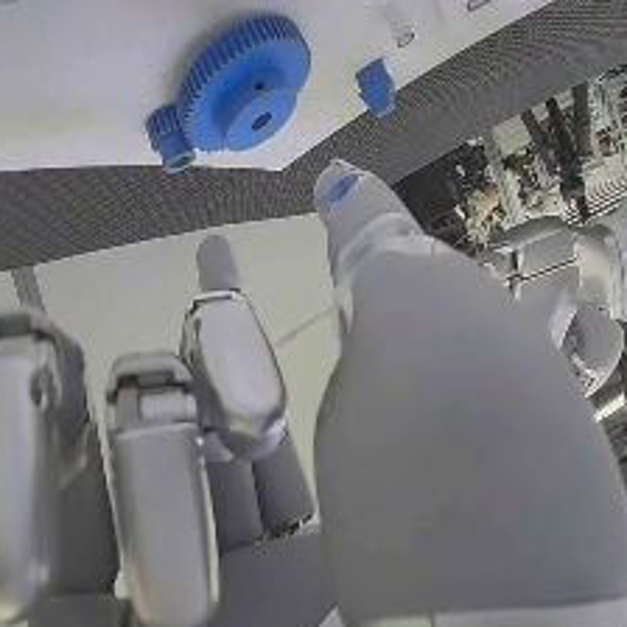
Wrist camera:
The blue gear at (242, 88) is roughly 6 centimeters across.
